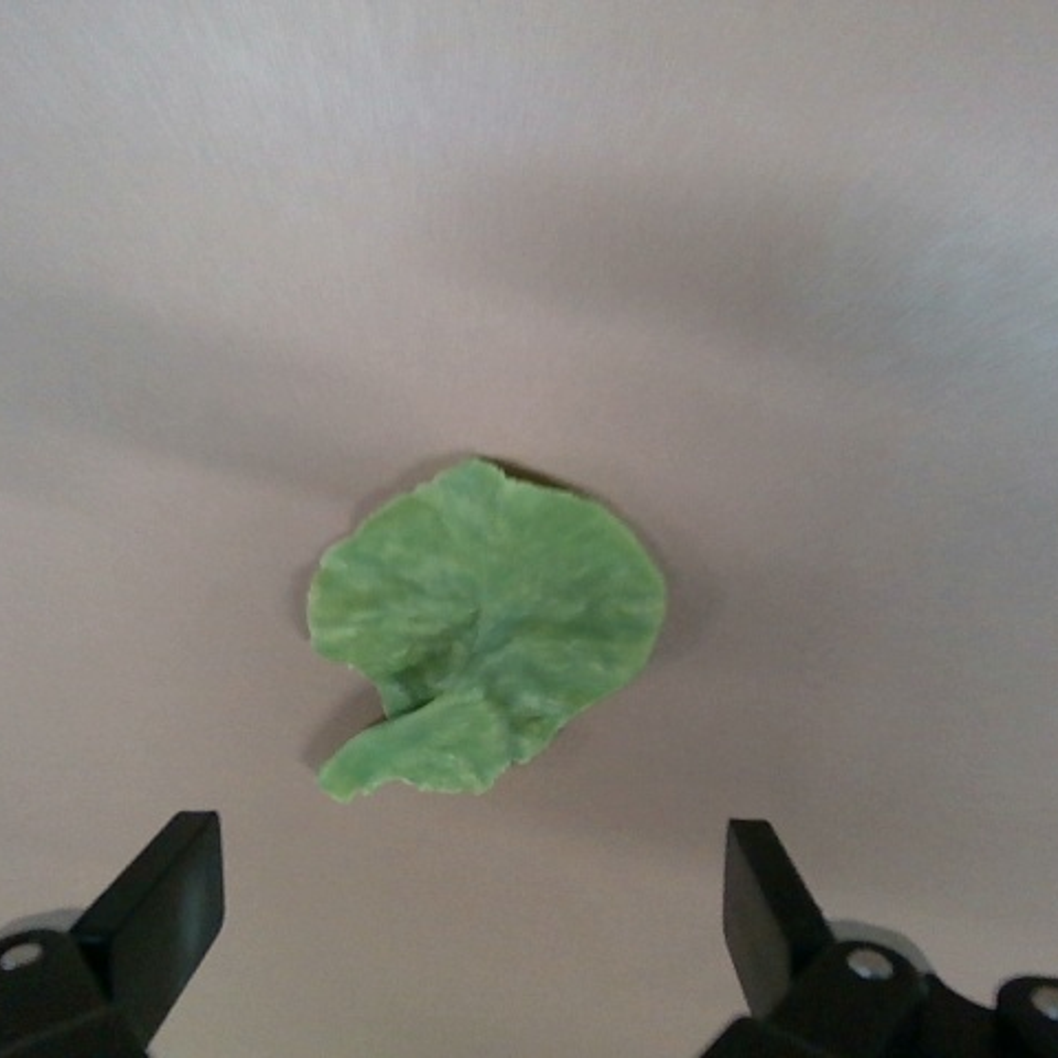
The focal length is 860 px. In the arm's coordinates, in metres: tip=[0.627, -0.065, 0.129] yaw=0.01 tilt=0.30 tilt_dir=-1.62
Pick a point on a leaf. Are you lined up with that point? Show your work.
Leaf: pixel (494, 600)
Spot straight below the gripper: (504, 577)
Error right in the picture ≈ -0.003 m
Error up in the picture ≈ -0.009 m
Picture right, in the arm's axes = (cos(yaw), sin(yaw)) = (cos(0.01), sin(0.01)) = (1.000, 0.010)
Picture up, in the arm's axes = (-sin(yaw), cos(yaw)) = (-0.010, 1.000)
Move = error right × picture right + error up × picture up = -0.003 × (1.000, 0.010) + (-0.009) × (-0.010, 1.000) = (-0.003, -0.009) m
New position = tip + move = (0.627, -0.065) + (-0.003, -0.009) = (0.624, -0.074) m
Length of the move = √((-0.003)² + (-0.009)²) = 0.009 m
Lined up (within 0.02 m)? 0.009 < 0.02, so yes
